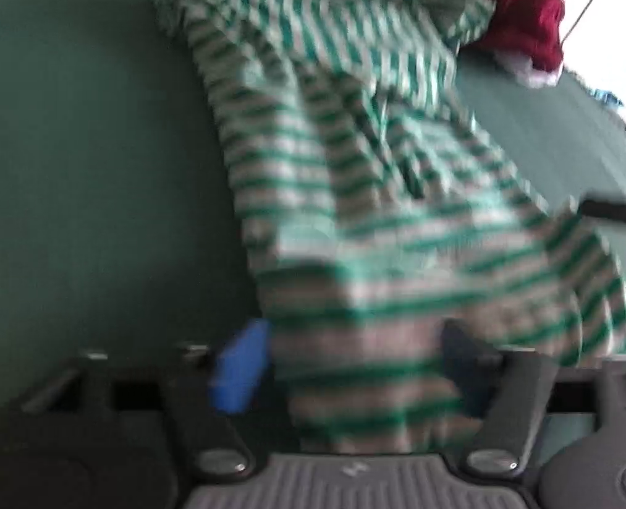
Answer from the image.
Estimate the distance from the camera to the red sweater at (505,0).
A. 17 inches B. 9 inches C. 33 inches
A.
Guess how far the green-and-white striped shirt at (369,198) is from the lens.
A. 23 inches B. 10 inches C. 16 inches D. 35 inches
B.
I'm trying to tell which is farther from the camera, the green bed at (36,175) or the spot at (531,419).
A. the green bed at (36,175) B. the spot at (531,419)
A.
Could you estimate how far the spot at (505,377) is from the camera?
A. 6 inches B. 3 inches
B.
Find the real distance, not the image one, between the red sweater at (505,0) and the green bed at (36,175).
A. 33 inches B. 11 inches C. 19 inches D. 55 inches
C.
